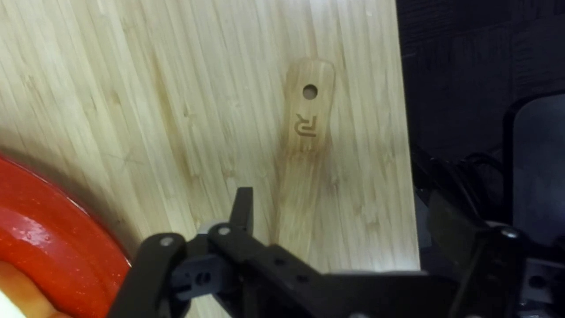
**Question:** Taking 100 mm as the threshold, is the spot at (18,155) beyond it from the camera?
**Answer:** yes

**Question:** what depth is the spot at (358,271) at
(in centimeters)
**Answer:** 9.6

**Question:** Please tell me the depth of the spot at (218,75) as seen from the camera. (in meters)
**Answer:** 0.178

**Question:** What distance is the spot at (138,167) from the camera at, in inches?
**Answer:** 7.8

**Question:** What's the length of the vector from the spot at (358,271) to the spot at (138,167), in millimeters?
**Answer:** 154

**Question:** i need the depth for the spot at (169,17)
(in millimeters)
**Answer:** 172

